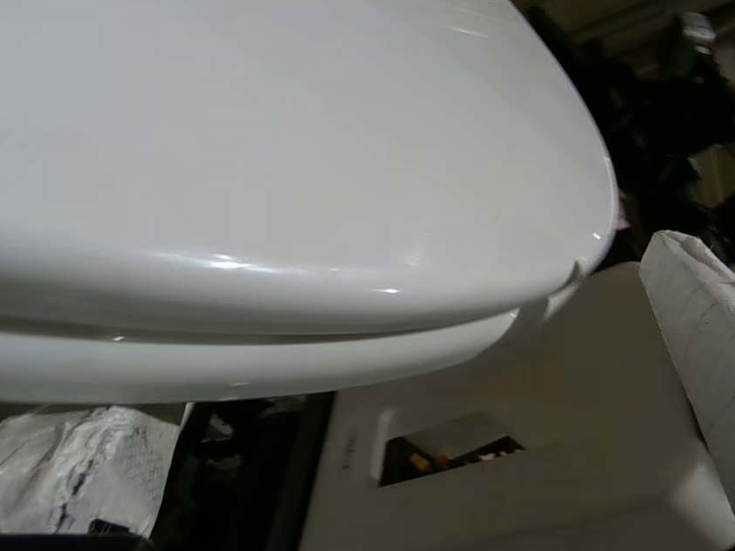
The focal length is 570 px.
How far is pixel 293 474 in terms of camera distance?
400mm

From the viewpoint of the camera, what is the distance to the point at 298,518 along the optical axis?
374 mm

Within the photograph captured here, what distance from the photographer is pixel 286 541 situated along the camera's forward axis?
36.6 cm

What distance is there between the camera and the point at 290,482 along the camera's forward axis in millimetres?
396
